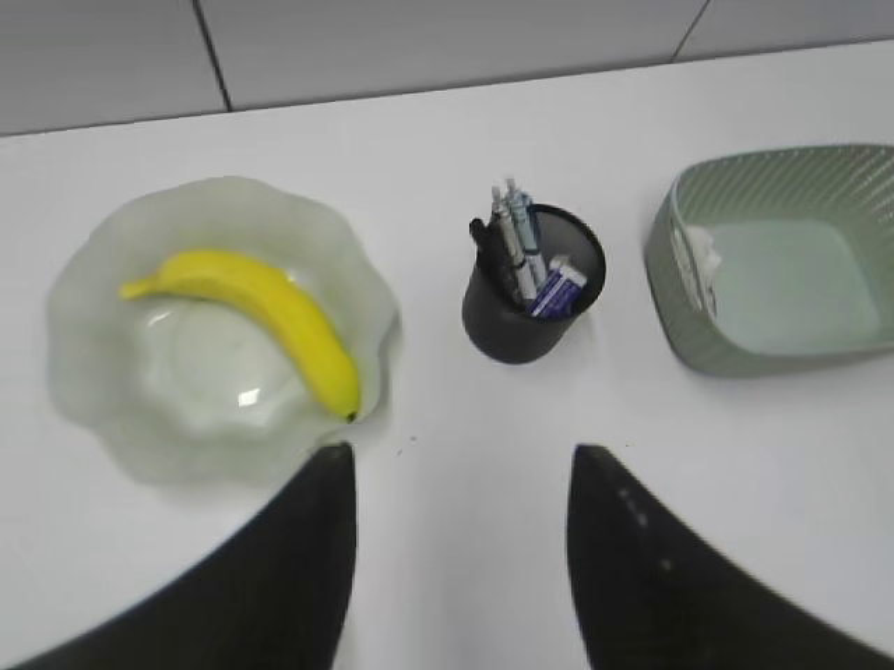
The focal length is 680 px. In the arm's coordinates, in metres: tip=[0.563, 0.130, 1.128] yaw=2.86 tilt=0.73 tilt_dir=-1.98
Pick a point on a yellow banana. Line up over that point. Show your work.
Yellow banana: pixel (266, 314)
Where the gripper would land: (390, 550)
Gap right in the picture ≈ -0.091 m
Gap up in the picture ≈ 0.151 m
Picture right, in the arm's axes = (cos(yaw), sin(yaw)) = (cos(2.86), sin(2.86)) = (-0.961, 0.278)
Picture up, in the arm's axes = (-sin(yaw), cos(yaw)) = (-0.278, -0.961)
Move = gap right × picture right + gap up × picture up = -0.091 × (-0.961, 0.278) + 0.151 × (-0.278, -0.961) = (0.045, -0.170) m
New position = tip + move = (0.563, 0.130) + (0.045, -0.170) = (0.608, -0.040) m
Length of the move = √(0.045² + (-0.170)²) = 0.176 m
Lined up before moving (within 0.02 m)? 0.176 ≥ 0.02, so no
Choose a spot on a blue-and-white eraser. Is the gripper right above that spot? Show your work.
Blue-and-white eraser: pixel (558, 289)
Where the gripper would land: (390, 550)
Gap right in the picture ≈ 0.099 m
Gap up in the picture ≈ 0.160 m
Picture right, in the arm's axes = (cos(yaw), sin(yaw)) = (cos(2.86), sin(2.86)) = (-0.961, 0.278)
Picture up, in the arm's axes = (-sin(yaw), cos(yaw)) = (-0.278, -0.961)
Move = gap right × picture right + gap up × picture up = 0.099 × (-0.961, 0.278) + 0.160 × (-0.278, -0.961) = (-0.140, -0.126) m
New position = tip + move = (0.563, 0.130) + (-0.140, -0.126) = (0.423, 0.004) m
Length of the move = √((-0.140)² + (-0.126)²) = 0.188 m
Lined up (within 0.02 m)? 0.188 ≥ 0.02, so no
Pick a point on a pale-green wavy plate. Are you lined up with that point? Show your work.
Pale-green wavy plate: pixel (99, 404)
Where the gripper would land: (390, 550)
Gap right in the picture ≈ -0.187 m
Gap up in the picture ≈ 0.086 m
Picture right, in the arm's axes = (cos(yaw), sin(yaw)) = (cos(2.86), sin(2.86)) = (-0.961, 0.278)
Picture up, in the arm's axes = (-sin(yaw), cos(yaw)) = (-0.278, -0.961)
Move = gap right × picture right + gap up × picture up = -0.187 × (-0.961, 0.278) + 0.086 × (-0.278, -0.961) = (0.156, -0.135) m
New position = tip + move = (0.563, 0.130) + (0.156, -0.135) = (0.719, -0.005) m
Length of the move = √(0.156² + (-0.135)²) = 0.206 m
Lined up (within 0.02 m)? 0.206 ≥ 0.02, so no
